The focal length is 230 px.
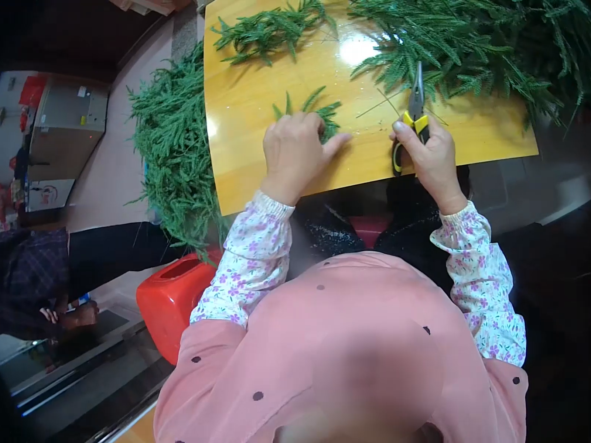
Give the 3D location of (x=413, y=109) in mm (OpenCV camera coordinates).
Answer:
(137, -135, 220)

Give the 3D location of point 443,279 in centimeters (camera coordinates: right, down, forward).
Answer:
(23.9, 9.5, 30.6)

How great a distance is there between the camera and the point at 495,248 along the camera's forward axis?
21.7 cm

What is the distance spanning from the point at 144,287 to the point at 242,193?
1.728 feet

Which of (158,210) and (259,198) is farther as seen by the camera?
(158,210)

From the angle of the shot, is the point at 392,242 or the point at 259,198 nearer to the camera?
the point at 259,198

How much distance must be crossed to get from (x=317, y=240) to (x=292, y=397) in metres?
0.301

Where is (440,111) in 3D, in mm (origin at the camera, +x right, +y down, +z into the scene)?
(213, -169, 262)

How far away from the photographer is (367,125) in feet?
1.003

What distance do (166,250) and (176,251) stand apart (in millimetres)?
42

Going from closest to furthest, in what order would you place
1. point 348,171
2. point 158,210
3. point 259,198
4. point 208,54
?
point 259,198 → point 348,171 → point 208,54 → point 158,210

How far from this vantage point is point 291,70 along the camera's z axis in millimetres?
325

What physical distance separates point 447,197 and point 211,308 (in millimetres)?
326

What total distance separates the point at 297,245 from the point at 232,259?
0.472 feet

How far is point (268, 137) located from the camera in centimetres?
28.5

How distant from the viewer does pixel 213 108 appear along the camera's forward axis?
38.3 cm

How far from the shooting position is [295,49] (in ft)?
1.037

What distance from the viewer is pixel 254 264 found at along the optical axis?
0.298 m

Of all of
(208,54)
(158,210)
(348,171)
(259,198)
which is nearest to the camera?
(259,198)

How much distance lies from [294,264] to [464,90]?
40.5cm

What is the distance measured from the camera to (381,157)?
30.5 cm

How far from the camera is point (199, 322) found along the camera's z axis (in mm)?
242

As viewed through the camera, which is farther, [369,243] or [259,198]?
[369,243]
